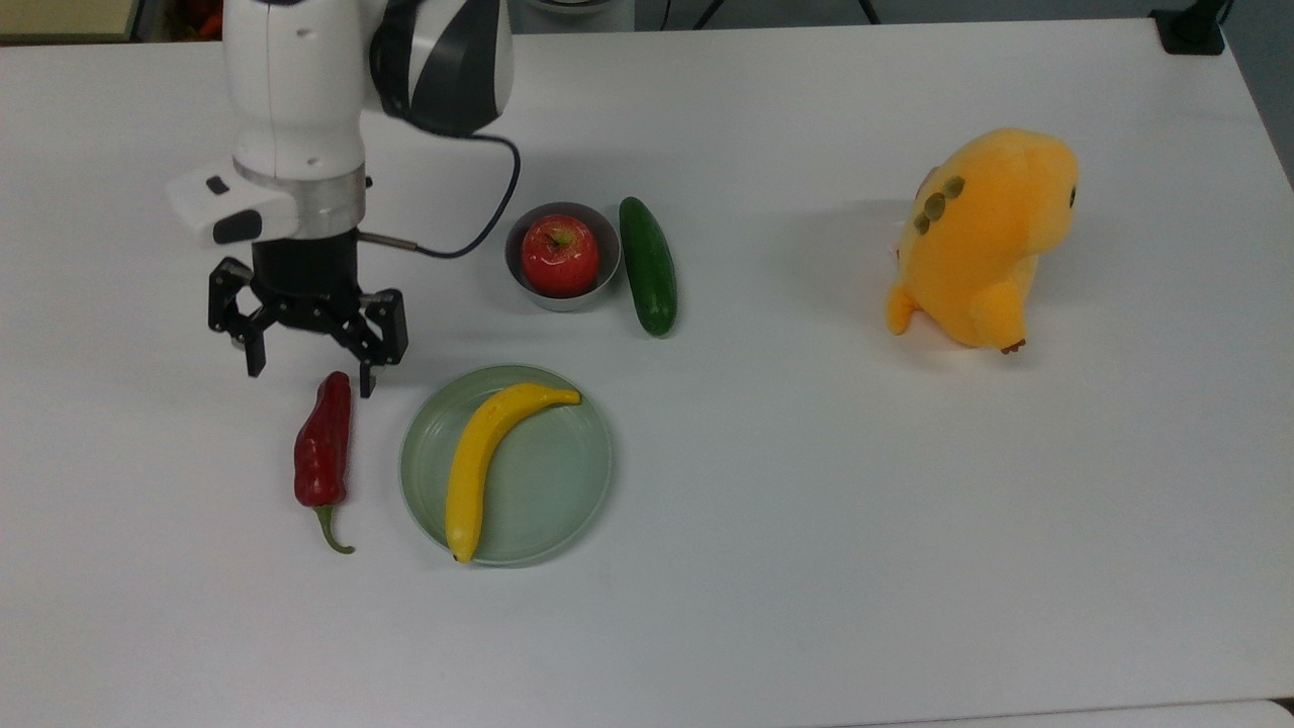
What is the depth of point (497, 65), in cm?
64.2
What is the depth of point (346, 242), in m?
0.66
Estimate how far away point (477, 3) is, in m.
0.63
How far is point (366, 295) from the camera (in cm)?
70.7
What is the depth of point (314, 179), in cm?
60.3
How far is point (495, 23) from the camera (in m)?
0.64
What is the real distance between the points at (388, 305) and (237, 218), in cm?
13.7
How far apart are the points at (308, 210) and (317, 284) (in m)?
0.07
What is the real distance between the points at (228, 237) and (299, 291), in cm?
7.5
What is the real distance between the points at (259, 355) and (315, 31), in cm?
30.8
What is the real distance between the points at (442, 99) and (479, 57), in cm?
4.1
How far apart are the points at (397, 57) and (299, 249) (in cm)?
15.2
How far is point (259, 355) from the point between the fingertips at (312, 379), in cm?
4.7
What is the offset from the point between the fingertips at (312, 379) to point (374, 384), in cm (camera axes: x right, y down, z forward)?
5.6, 0.4, -1.1
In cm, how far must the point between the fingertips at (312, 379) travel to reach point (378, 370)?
6.1
